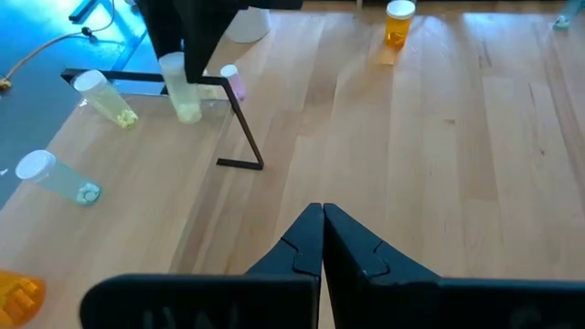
1. So how far away from us is the greenish bottle at 56,178 in this picture? (in centimeters)
24.3
2. Give me the range from the camera to point 87,26. (in centimeters)
227.5
3. depth from camera for point 507,271
(in centimeters)
33.8
4. Give the depth of point 387,161 relative to the camera. (in centimeters)
42.8
5. Find the distance between point 347,17 and the camera. (in centimeters)
60.5
